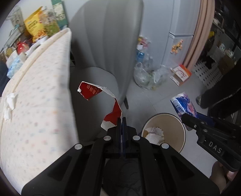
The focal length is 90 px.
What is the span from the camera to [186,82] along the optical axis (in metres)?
1.000

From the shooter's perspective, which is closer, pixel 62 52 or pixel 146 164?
pixel 146 164

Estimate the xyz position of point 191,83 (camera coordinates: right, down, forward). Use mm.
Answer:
(986, -177, 985)

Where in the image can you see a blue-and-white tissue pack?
(14, 67)

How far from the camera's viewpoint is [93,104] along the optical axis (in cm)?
45.7

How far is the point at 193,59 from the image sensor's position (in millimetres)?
820

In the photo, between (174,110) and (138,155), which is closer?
(138,155)

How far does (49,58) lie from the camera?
0.208 meters

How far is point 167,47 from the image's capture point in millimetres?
678

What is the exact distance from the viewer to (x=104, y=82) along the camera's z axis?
51.8 centimetres

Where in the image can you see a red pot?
[22,46]

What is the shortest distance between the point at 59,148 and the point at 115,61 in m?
0.418

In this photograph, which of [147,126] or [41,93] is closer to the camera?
[41,93]

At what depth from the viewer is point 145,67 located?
936 millimetres

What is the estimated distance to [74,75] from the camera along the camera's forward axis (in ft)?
1.890

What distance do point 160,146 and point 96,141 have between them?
5.5 cm

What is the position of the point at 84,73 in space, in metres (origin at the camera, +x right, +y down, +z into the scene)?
(-0.240, -0.154, 0.572)

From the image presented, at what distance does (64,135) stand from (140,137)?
10.7 cm

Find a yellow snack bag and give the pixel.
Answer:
[34,26]

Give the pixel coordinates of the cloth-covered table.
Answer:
(37, 90)

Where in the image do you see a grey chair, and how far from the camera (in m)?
(105, 45), 0.426 m

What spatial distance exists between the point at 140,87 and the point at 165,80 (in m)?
0.346
